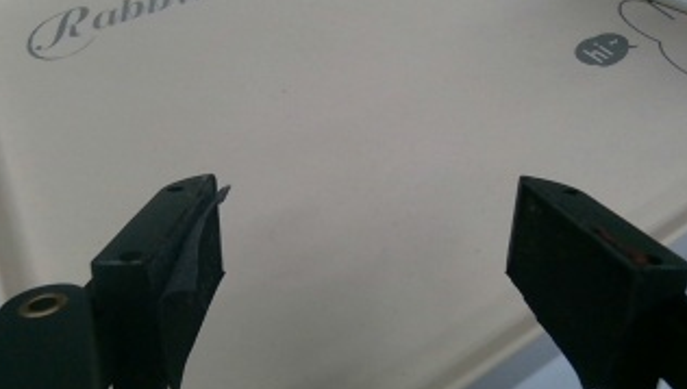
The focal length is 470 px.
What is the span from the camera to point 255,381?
0.462 feet

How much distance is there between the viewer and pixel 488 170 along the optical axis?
0.188m

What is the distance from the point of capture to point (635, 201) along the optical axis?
18.5 centimetres

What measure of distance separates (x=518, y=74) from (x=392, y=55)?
0.058 meters

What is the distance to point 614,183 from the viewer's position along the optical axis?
0.189 metres

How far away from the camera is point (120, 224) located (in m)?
0.164

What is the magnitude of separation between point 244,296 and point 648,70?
0.209m

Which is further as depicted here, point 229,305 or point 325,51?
point 325,51

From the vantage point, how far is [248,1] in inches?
9.15

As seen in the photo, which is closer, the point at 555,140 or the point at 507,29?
the point at 555,140

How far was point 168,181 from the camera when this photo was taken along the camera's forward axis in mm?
175

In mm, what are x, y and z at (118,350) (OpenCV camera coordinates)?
(-34, 23, 69)

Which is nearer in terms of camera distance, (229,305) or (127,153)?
(229,305)

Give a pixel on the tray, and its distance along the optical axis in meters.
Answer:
(296, 88), 0.204 meters

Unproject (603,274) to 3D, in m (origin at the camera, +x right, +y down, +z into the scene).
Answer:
(0.040, 0.012, 0.075)

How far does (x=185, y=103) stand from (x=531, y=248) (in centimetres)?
15.3

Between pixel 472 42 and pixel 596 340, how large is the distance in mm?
179

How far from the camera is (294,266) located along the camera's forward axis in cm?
16.1
